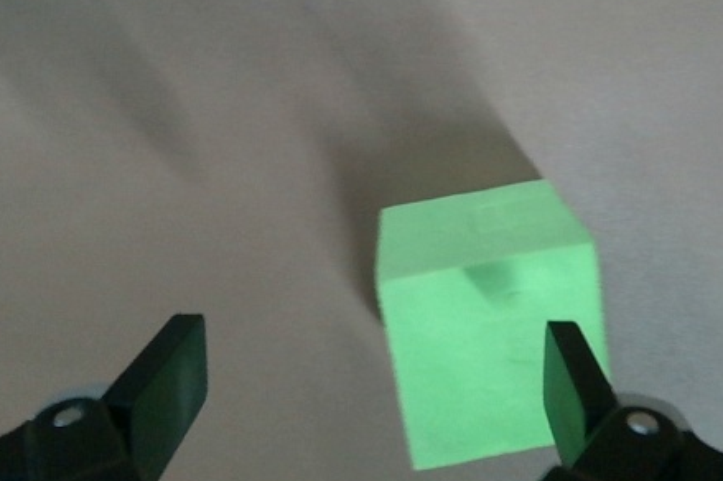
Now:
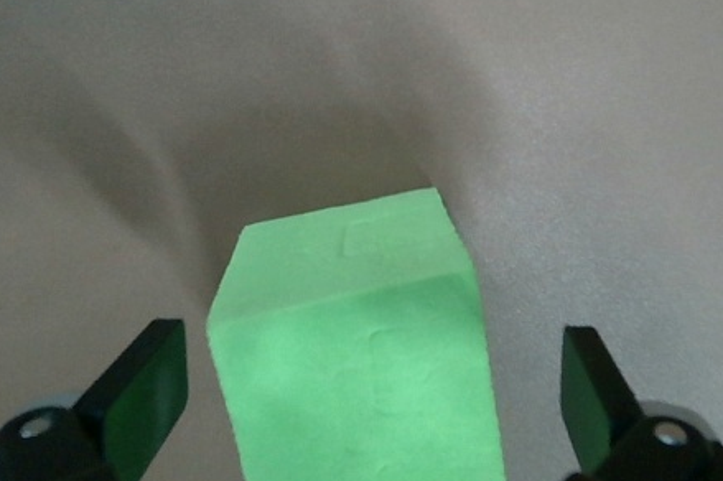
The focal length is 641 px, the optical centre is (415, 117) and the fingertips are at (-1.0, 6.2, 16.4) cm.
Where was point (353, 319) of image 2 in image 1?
[493, 281]
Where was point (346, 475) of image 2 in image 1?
[484, 410]
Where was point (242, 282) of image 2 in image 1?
[397, 250]
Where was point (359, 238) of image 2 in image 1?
[488, 218]
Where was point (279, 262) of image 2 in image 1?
[424, 236]
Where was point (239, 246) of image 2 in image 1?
[384, 223]
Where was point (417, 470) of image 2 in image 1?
[541, 409]
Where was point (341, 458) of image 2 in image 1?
[480, 396]
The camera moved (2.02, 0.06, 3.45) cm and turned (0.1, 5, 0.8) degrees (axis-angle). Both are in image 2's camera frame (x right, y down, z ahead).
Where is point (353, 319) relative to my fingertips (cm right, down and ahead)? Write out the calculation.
Same point in image 1: (493, 281)
Lens distortion: small
With the camera's turn undone = (493, 281) rotated by (-0.1, -5, -0.8) degrees = (439, 280)
Parallax in x = 439 - 353 = 86 px
Pixels from centre = 439 - 415 = 24 px
Depth = (focal length × move right - pixels from centre × move ahead) / parallax = (641 × 2.02 - 24 × 3.45) / 86 = (1294.82 - 82.8) / 86 = 1212.02 / 86 = 14.1 cm
Right of the camera = (x - centre x) × depth / focal length = (353 - 415) × 14.1 / 641 = -1.4 cm
Down from the camera = (y - centre y) × depth / focal length = (319 - 117) × 14.1 / 641 = 4.4 cm
Offset = (right, down, depth) - fingertips = (-1.4, 4.4, 14.1) - (-1.0, 6.2, 16.4) = (-0.4, -1.8, -2.3) cm
Between the fingers? no
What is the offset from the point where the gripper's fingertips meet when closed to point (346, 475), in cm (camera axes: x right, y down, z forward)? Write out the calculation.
Same point in image 1: (484, 410)
Lens distortion: small
With the camera's turn undone = (484, 410) rotated by (-0.1, -5, -0.8) degrees = (432, 409)
Parallax in x = 432 - 346 = 86 px
Pixels from centre = 432 - 415 = 17 px
Depth = (focal length × move right - pixels from centre × move ahead) / parallax = (641 × 2.02 - 17 × 3.45) / 86 = (1294.82 - 58.65) / 86 = 1236.17 / 86 = 14.4 cm
Right of the camera = (x - centre x) × depth / focal length = (346 - 415) × 14.4 / 641 = -1.6 cm
Down from the camera = (y - centre y) × depth / focal length = (475 - 117) × 14.4 / 641 = 8.0 cm
Offset = (right, down, depth) - fingertips = (-1.6, 8.0, 14.4) - (-1.0, 6.2, 16.4) = (-0.6, 1.8, -2.0) cm
Between the fingers? maybe
